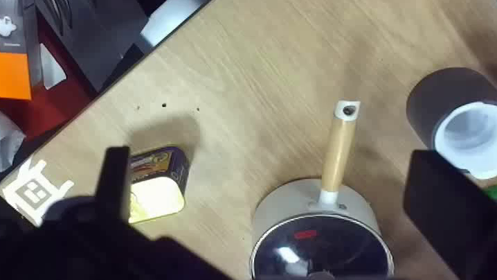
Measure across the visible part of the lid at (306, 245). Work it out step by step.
Physical size ≈ 15.0 cm
Edges: (256, 245), (385, 245)
Apparent size = 385 - 256 = 129 px
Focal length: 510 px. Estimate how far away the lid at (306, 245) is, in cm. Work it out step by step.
Distance = focal length × physical size / apparent size = 510 × 15.0 / 129 = 59.3 cm
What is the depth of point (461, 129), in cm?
57.5
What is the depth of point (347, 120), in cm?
52.8
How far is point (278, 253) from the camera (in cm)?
62.1
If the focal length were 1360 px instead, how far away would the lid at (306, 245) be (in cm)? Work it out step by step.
Distance = focal length × physical size / apparent size = 1360 × 15.0 / 129 = 158.1 cm
